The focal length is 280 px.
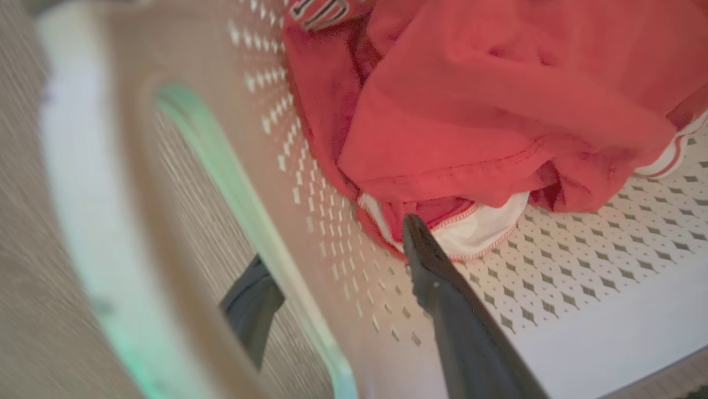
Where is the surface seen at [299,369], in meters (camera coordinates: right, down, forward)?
(-0.056, 0.173, 0.293)

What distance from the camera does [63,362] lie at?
25.7cm

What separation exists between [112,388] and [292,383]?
0.579 ft

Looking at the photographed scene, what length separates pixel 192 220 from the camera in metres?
0.218

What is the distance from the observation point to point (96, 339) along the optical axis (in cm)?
25.1

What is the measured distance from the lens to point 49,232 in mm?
208

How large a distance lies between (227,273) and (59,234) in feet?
0.413

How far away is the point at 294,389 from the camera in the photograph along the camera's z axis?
0.303m

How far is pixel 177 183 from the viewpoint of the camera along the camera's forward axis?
0.676 feet

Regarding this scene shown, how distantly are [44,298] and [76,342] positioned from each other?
5.1 centimetres

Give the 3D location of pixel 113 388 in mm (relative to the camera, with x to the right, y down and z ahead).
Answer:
(-238, 187, 276)

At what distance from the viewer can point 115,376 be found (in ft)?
0.886

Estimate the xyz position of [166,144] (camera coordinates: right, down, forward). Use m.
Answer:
(-0.131, -0.038, 0.195)

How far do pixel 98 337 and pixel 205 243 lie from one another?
0.468 feet

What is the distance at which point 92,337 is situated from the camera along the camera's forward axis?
250 mm

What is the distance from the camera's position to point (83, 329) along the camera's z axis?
0.245 metres
